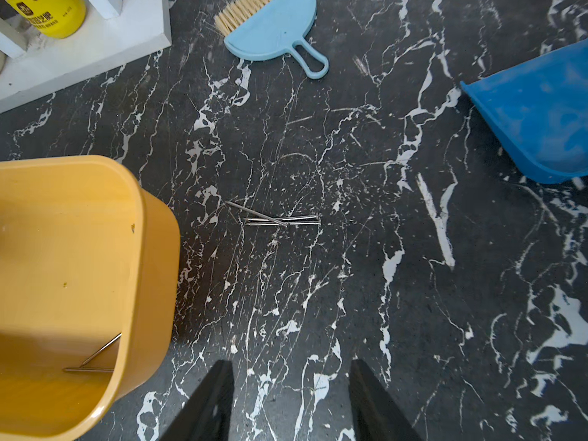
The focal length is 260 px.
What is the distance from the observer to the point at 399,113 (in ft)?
0.848

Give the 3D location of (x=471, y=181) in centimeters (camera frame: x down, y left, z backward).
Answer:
(-3.2, -15.5, -22.9)

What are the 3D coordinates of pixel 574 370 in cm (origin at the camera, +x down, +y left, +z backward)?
(9.8, -19.6, -18.3)

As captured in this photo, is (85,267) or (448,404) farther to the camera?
(85,267)

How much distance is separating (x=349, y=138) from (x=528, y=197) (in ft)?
0.515

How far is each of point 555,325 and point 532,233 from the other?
6.5cm

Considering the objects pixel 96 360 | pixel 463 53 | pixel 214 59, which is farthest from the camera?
pixel 214 59

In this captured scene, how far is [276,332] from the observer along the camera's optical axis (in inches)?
8.92

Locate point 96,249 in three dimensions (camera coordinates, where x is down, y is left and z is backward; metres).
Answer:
(0.025, 0.184, -0.239)

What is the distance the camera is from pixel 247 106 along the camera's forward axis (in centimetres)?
29.4

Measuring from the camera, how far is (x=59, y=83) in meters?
0.358

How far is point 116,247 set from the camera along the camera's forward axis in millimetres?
235

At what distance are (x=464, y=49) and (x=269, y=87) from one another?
201 mm

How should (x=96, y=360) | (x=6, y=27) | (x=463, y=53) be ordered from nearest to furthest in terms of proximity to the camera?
(x=96, y=360), (x=463, y=53), (x=6, y=27)

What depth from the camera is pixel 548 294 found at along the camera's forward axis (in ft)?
0.647

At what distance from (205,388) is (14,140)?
486 mm

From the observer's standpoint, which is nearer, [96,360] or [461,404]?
[461,404]

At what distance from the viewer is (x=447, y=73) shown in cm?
26.0

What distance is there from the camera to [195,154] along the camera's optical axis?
29.1 centimetres

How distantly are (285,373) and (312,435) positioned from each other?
1.80 inches

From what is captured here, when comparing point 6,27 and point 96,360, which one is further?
point 6,27

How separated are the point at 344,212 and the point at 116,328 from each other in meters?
0.220

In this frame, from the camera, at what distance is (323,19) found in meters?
0.310
